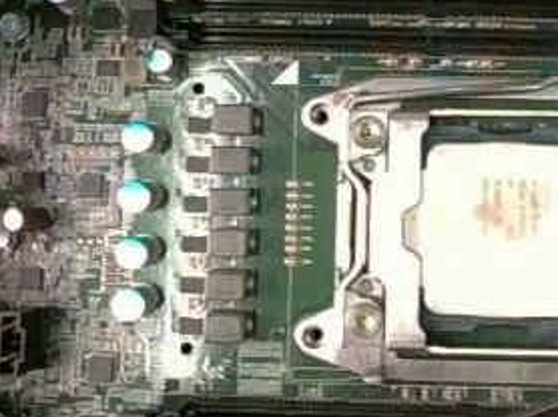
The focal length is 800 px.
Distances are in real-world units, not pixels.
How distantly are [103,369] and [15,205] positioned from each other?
0.157 feet

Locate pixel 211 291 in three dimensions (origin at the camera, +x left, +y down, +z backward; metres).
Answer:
(0.016, 0.020, -0.202)

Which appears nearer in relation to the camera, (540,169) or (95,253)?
(540,169)

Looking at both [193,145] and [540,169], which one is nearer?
[540,169]

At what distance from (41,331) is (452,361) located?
104mm

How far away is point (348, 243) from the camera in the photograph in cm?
20.0

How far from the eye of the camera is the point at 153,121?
21.2 centimetres

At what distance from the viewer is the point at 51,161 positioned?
21.6cm

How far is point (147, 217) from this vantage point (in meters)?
0.212

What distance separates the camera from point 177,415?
200 mm

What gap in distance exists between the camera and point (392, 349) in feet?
0.649

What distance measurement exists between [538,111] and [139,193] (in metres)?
0.101

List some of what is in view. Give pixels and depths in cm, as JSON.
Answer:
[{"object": "cpu cover", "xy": [394, 231], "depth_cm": 19.5}]

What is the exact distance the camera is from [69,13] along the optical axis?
214 millimetres

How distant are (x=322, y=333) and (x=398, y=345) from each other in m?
0.022

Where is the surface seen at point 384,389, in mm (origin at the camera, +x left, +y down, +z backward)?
(-27, 45, -203)

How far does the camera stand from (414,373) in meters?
0.200
